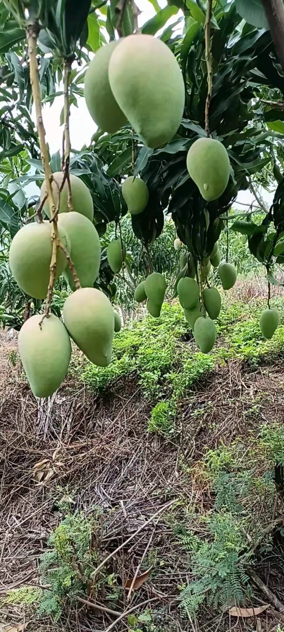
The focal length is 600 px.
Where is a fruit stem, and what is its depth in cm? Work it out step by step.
Pixel: (44, 157)
Edge pixels: (31, 23), (47, 316)
Size in pixels = sqrt((47 - 31)^2 + (316 - 23)^2) = 293 px
Actual size: about 34.9 cm
Distance = focal length * actual size / size in pixels = 600 * 34.9 / 293 = 71.5 cm
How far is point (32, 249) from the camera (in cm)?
77.2
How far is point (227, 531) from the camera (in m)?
2.601
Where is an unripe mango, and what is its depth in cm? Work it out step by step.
Pixel: (147, 88)
Edge pixels: (132, 35), (164, 143)
Size in pixels = sqrt((164 - 132)^2 + (143 - 35)^2) = 113 px
Actual size: about 12.8 cm
Distance = focal length * actual size / size in pixels = 600 * 12.8 / 113 = 68.0 cm
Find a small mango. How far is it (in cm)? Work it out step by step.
Pixel: (44, 353)
Edge pixels: (42, 314), (46, 396)
Size in pixels = sqrt((46 - 42)^2 + (396 - 314)^2) = 82 px
Actual size: about 10.5 cm
Distance = focal length * actual size / size in pixels = 600 * 10.5 / 82 = 76.8 cm
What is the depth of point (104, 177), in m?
1.652
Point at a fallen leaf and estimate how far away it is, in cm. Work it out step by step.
Pixel: (247, 611)
Edge pixels: (228, 613), (268, 607)
Size in pixels = sqrt((268 - 228)^2 + (613 - 607)^2) = 40 px
Actual size: about 16.3 cm
Distance = focal length * actual size / size in pixels = 600 * 16.3 / 40 = 244.5 cm
